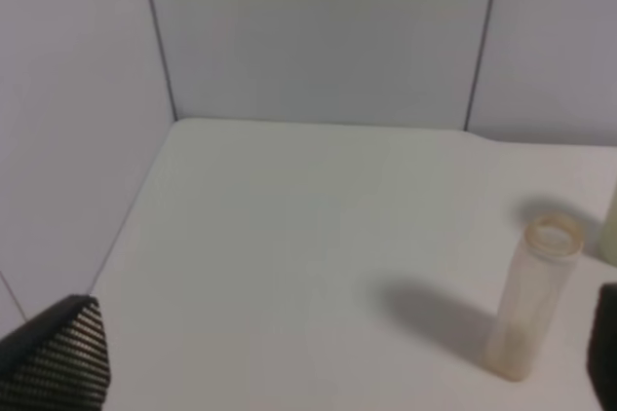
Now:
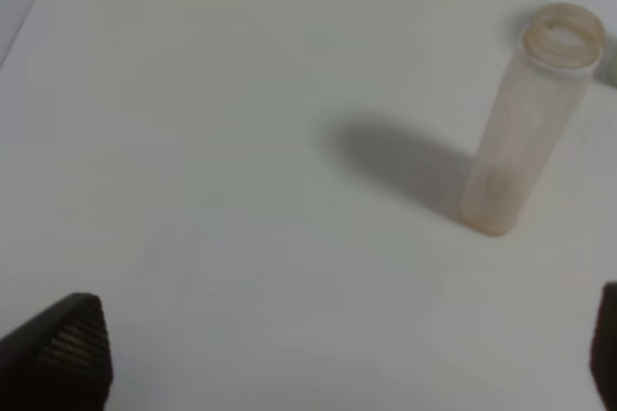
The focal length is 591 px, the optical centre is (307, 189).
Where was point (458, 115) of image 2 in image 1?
[479, 279]
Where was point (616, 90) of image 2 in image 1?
[606, 262]
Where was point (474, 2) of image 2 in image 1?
[486, 187]
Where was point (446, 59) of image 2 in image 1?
[467, 233]
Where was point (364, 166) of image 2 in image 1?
[405, 319]
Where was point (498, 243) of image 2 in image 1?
[518, 388]
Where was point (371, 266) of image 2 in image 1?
[416, 403]
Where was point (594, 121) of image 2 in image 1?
[589, 288]
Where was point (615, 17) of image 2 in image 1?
[602, 202]
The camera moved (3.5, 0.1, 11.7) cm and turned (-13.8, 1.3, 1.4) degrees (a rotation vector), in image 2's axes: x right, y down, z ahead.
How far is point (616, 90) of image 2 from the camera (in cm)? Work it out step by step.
In image 1: (606, 262)
Lens distortion: small
Corrected for the turn = (606, 262) rotated by (13.8, -1.3, -1.4) degrees = (589, 112)
Disparity in x = 589 - 616 = -27 px
Pixels from centre = 589 - 307 = 282 px
Depth = (focal length × move right - pixels from centre × move ahead) / disparity = (591 × 3.5 - 282 × 11.7) / (-27) = (2068.5 - 3299.4) / (-27) = -1230.9 / (-27) = 45.6 cm
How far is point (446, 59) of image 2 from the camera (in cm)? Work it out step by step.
In image 1: (467, 233)
Lens distortion: small
Corrected for the turn = (467, 233) rotated by (13.8, -1.3, -1.4) degrees = (454, 86)
Disparity in y = 86 - 59 = 27 px
Pixels from centre = 86 - 189 = -103 px
Depth = (focal length × move down - pixels from centre × move ahead) / disparity = (591 × 0.1 - (-103) × 11.7) / 27 = (59.1 - (-1205.1)) / 27 = 1264.2 / 27 = 46.8 cm
